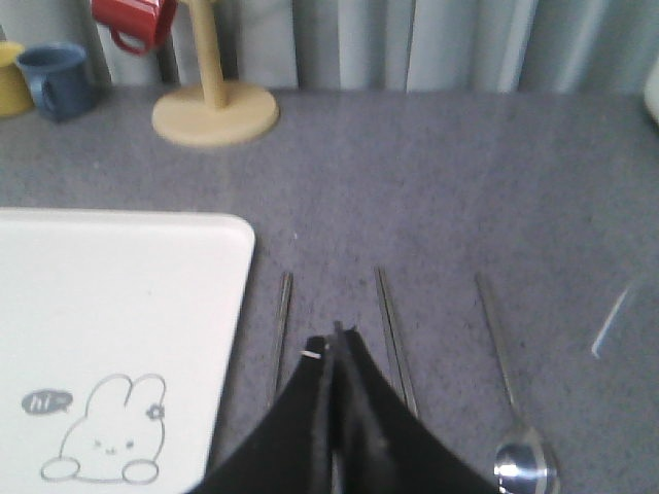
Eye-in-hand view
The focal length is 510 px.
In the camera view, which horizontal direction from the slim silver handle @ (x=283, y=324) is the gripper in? right
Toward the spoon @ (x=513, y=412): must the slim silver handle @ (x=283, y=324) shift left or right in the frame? right
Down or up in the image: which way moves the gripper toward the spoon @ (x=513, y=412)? down
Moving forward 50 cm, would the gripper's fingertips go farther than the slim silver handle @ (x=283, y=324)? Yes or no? yes
